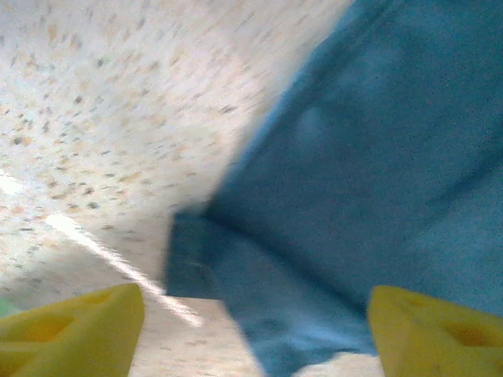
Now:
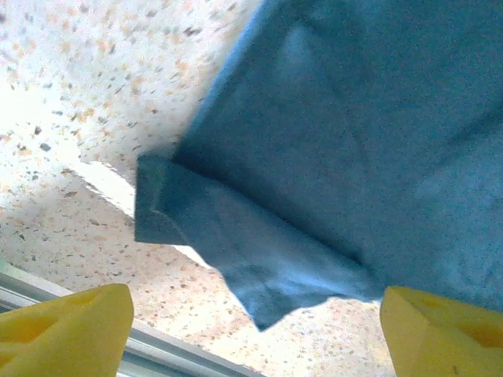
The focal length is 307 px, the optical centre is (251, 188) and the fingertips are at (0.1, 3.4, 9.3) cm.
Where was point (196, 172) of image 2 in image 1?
[224, 227]
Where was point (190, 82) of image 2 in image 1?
[223, 149]
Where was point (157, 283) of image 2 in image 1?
[176, 339]
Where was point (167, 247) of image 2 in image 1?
[191, 301]
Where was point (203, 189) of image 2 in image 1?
[231, 242]
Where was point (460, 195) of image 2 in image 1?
[452, 247]
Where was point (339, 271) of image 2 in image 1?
[349, 323]
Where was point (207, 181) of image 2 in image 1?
[235, 234]
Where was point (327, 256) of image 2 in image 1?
[339, 308]
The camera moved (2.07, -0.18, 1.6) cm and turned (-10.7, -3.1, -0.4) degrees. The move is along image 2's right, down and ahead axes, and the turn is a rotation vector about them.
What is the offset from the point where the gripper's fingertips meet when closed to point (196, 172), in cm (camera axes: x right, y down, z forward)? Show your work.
Same point in image 1: (224, 227)
Lens distortion: small
Without the rotation = (224, 227) rotated by (10.7, 3.1, 0.4) degrees = (241, 169)
Shift in x = 241 − 196 = 45 px
Pixels from centre = 241 − 251 = -10 px
Depth = (focal length × move right − pixels from centre × move ahead) ÷ shift = (307 × 2.07 − (-10) × 1.6) ÷ 45 = (635.49 − (-16)) ÷ 45 = 651.49 ÷ 45 = 14.5 cm
Right of the camera = (x − centre x) × depth ÷ focal length = (196 − 251) × 14.5 ÷ 307 = -2.6 cm
Down from the camera = (y − centre y) × depth ÷ focal length = (172 − 188) × 14.5 ÷ 307 = -0.8 cm
From the fingertips = (right, down, depth) − fingertips = (-2.6, -0.8, 14.5) − (0.1, 3.4, 9.3) = (-2.7, -4.2, 5.2) cm
Between the fingers? no
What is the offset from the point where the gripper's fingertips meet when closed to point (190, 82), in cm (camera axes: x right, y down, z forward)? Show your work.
Same point in image 1: (223, 149)
Lens distortion: small
Without the rotation = (223, 149) rotated by (10.7, 3.1, 0.4) degrees = (239, 89)
Shift in x = 239 − 190 = 49 px
Pixels from centre = 239 − 251 = -12 px
Depth = (focal length × move right − pixels from centre × move ahead) ÷ shift = (307 × 2.07 − (-12) × 1.6) ÷ 49 = (635.49 − (-19.2)) ÷ 49 = 654.69 ÷ 49 = 13.4 cm
Right of the camera = (x − centre x) × depth ÷ focal length = (190 − 251) × 13.4 ÷ 307 = -2.7 cm
Down from the camera = (y − centre y) × depth ÷ focal length = (82 − 188) × 13.4 ÷ 307 = -4.6 cm
From the fingertips = (right, down, depth) − fingertips = (-2.7, -4.6, 13.4) − (0.1, 3.4, 9.3) = (-2.8, -8.0, 4.1) cm
Between the fingers? no
